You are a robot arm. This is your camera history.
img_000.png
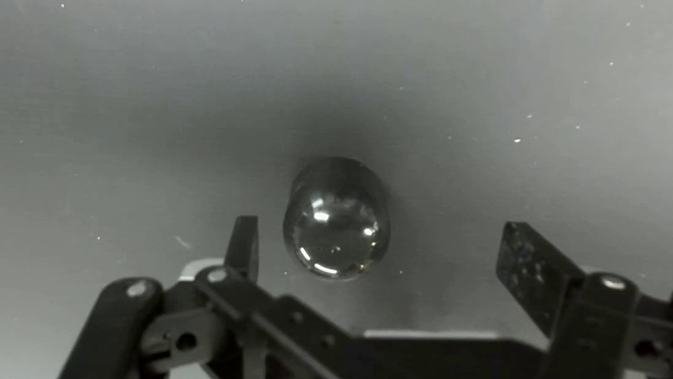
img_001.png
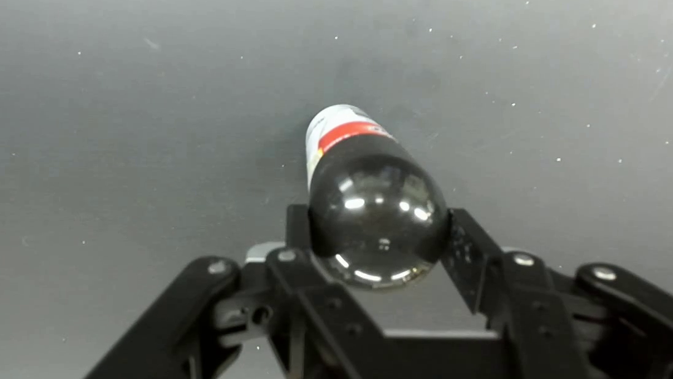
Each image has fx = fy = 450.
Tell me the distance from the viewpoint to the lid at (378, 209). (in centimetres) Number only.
15.0
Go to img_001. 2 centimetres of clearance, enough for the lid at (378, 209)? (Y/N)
N
